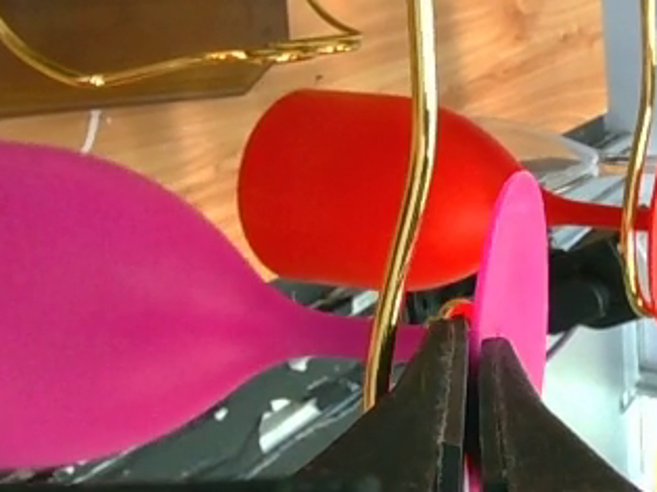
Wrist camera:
Quick one: the spot at pixel (57, 112) nearer the lens than the spot at pixel (143, 476)?
A) Yes B) No
A)
Estimate the distance from the camera to the spot at pixel (109, 273).
A) 10.7 in B) 16.3 in C) 4.6 in D) 7.0 in
D)
Say how much deeper the spot at pixel (503, 99) sits than the spot at pixel (321, 264).
A) 12.3 in B) 41.1 in C) 27.5 in D) 18.3 in
A)
In this picture, how far from the camera is the spot at pixel (134, 9)?
A) 29.1 in B) 4.7 in C) 8.7 in D) 15.9 in
D)
From this vantage point, how far off is the spot at pixel (360, 304)?
A) 22.0 in B) 13.9 in
A)
